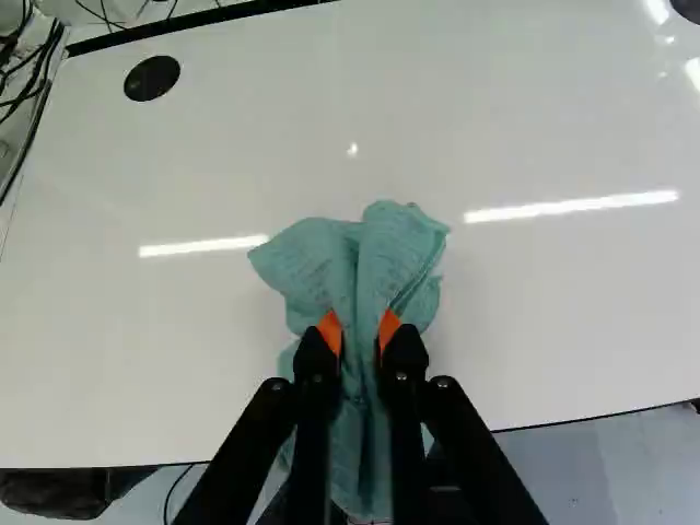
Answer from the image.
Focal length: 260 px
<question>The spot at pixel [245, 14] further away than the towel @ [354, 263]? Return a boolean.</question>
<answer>true</answer>
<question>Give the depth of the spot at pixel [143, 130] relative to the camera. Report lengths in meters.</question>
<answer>Somewhere near 0.351 m.</answer>
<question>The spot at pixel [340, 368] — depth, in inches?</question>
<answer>I'd say 4.9 in.</answer>
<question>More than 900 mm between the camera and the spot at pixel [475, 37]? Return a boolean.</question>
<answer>false</answer>
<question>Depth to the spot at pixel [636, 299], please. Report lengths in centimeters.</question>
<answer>Roughly 24.4 cm from the viewpoint.</answer>
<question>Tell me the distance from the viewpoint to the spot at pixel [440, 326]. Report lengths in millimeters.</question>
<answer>Close to 252 mm.</answer>
